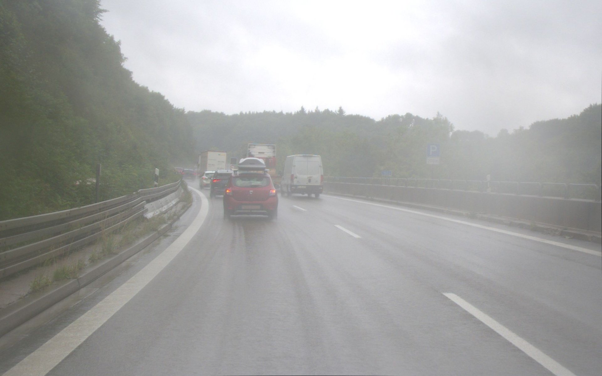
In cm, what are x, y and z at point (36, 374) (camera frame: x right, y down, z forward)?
(-199, 144, 815)

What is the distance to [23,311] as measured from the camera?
430 inches

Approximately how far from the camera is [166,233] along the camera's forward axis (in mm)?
24365

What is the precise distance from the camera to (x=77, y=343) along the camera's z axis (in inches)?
378

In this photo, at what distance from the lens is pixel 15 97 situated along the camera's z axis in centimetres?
2173

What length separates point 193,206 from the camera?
4035 centimetres

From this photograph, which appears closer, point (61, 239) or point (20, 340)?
point (20, 340)

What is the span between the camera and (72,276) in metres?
13.6

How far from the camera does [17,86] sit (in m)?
22.1

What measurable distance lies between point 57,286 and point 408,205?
36.2 m

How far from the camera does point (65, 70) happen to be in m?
48.9

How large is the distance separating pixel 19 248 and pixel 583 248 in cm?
1198

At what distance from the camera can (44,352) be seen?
889cm

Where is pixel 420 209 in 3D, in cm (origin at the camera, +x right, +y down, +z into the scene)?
(487, 101, 4311)

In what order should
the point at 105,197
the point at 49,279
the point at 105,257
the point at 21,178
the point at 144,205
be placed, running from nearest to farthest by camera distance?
the point at 49,279 → the point at 105,257 → the point at 21,178 → the point at 105,197 → the point at 144,205

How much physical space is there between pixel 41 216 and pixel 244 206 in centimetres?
1765

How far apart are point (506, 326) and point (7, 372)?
509 cm

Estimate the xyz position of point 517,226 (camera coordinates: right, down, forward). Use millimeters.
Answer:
(6158, 1194, 30255)

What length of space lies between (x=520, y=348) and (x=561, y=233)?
1722 centimetres

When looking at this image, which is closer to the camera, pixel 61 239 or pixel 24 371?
pixel 24 371

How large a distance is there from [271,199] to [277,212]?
44cm

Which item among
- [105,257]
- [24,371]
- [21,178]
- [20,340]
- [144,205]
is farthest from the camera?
[144,205]

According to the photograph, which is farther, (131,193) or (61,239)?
(131,193)
